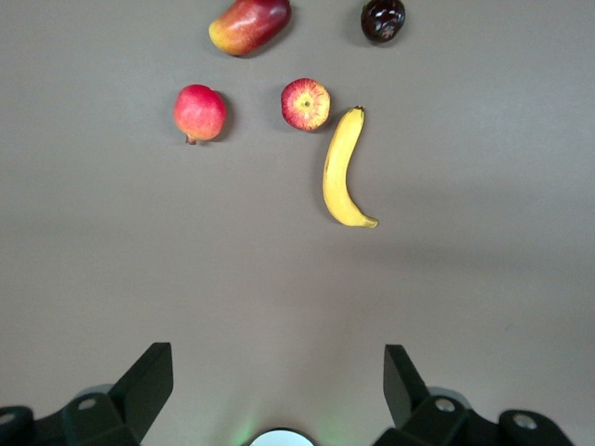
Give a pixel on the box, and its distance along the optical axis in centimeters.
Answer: The camera can't see the box from here.
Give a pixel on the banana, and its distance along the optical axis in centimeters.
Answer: x=342, y=172, 55.5 cm
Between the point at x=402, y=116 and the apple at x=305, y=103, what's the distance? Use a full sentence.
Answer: Taking depth into account, the point at x=402, y=116 and the apple at x=305, y=103 are 16.2 cm apart.
